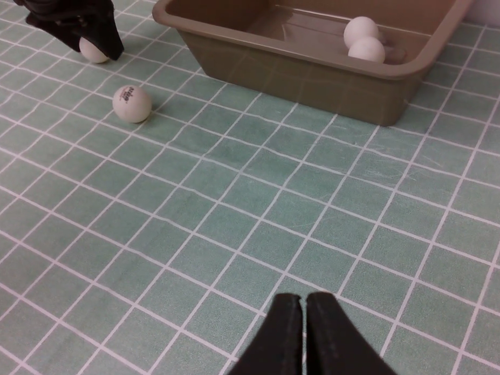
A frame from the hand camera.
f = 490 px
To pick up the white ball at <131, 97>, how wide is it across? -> 4.2 cm
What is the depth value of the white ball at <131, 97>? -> 54.1 cm
